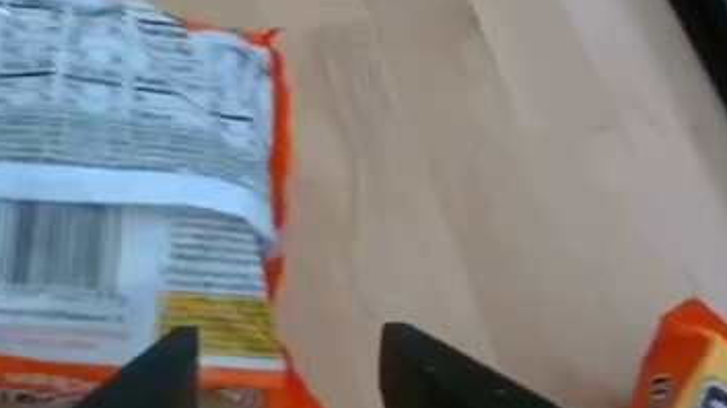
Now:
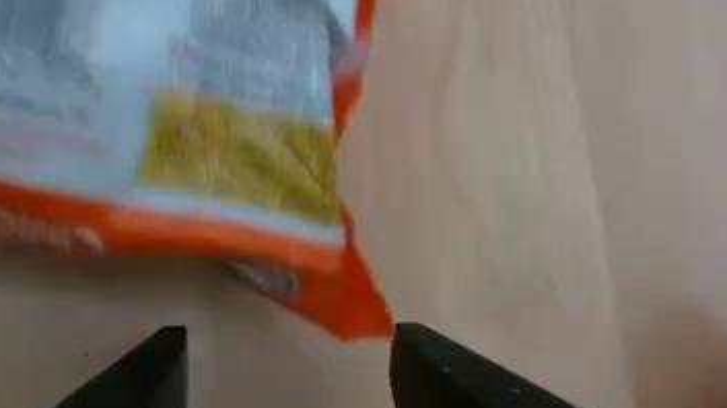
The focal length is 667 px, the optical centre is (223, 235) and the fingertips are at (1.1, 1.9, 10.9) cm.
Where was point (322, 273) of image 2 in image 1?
[275, 388]
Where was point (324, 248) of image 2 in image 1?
[274, 372]
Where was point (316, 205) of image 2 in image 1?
[264, 347]
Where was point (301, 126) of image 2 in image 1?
[248, 301]
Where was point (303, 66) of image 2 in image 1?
[244, 263]
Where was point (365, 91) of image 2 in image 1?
[287, 266]
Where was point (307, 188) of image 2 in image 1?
[258, 337]
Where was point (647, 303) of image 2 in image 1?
[523, 361]
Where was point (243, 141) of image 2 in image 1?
[214, 316]
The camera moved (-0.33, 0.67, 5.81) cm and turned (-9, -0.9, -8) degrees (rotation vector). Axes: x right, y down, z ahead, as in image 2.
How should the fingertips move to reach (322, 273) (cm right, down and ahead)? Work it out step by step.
Same point in image 1: (275, 388)
Lens distortion: small
With the camera's turn undone = (275, 388) rotated by (9, 0.9, 8) degrees = (270, 287)
Parallax in x = 270 − 322 = -52 px
Pixels from centre = 270 − 223 = 47 px
Depth = (focal length × move right − pixels from centre × move ahead) ÷ parallax = (667 × (-0.33) − 47 × 5.81) ÷ (-52) = (-220.11 − 273.07) ÷ (-52) = -493.18 ÷ (-52) = 9.5 cm
Right of the camera = (x − centre x) × depth ÷ focal length = (322 − 223) × 9.5 ÷ 667 = 1.4 cm
Down from the camera = (y − centre y) × depth ÷ focal length = (273 − 235) × 9.5 ÷ 667 = 0.5 cm
Offset = (right, down, depth) − fingertips = (1.4, 0.5, 9.5) − (1.1, 1.9, 10.9) = (0.3, -1.4, -1.4) cm
Between the fingers? maybe
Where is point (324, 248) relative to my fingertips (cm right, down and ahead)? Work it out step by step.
Same point in image 1: (274, 372)
Lens distortion: small
With the camera's turn undone = (274, 372) rotated by (9, 0.9, 8) degrees = (271, 272)
Parallax in x = 271 − 324 = -53 px
Pixels from centre = 271 − 223 = 48 px
Depth = (focal length × move right − pixels from centre × move ahead) ÷ parallax = (667 × (-0.33) − 48 × 5.81) ÷ (-53) = (-220.11 − 278.88) ÷ (-53) = -498.99 ÷ (-53) = 9.4 cm
Right of the camera = (x − centre x) × depth ÷ focal length = (324 − 223) × 9.4 ÷ 667 = 1.4 cm
Down from the camera = (y − centre y) × depth ÷ focal length = (248 − 235) × 9.4 ÷ 667 = 0.2 cm
Offset = (right, down, depth) − fingertips = (1.4, 0.2, 9.4) − (1.1, 1.9, 10.9) = (0.3, -1.7, -1.5) cm
Between the fingers? no
